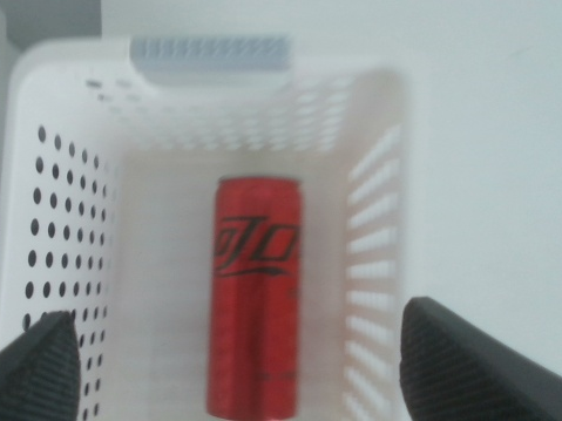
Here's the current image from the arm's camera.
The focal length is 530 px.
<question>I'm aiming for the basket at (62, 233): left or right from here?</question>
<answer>Left</answer>
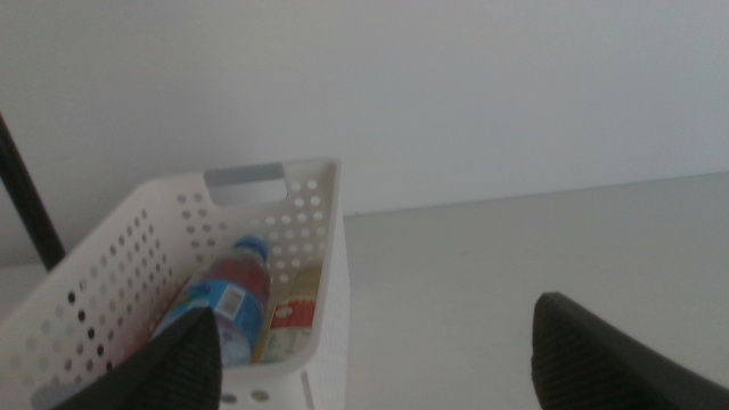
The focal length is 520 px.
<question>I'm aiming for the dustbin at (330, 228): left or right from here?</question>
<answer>Left</answer>
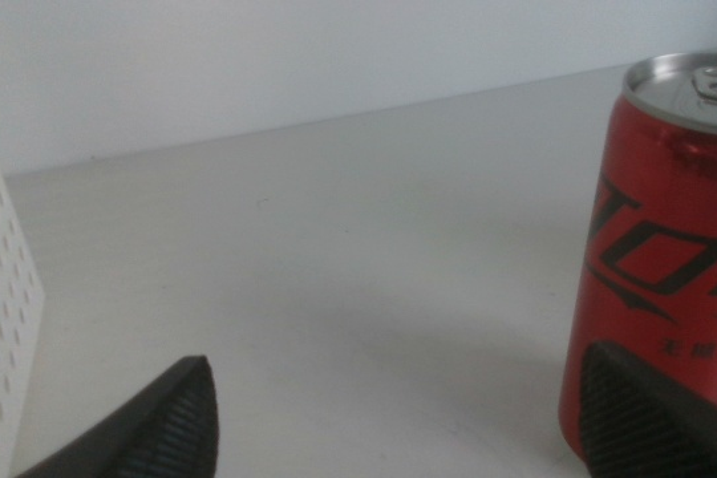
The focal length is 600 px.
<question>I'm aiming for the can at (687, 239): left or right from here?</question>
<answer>Right</answer>
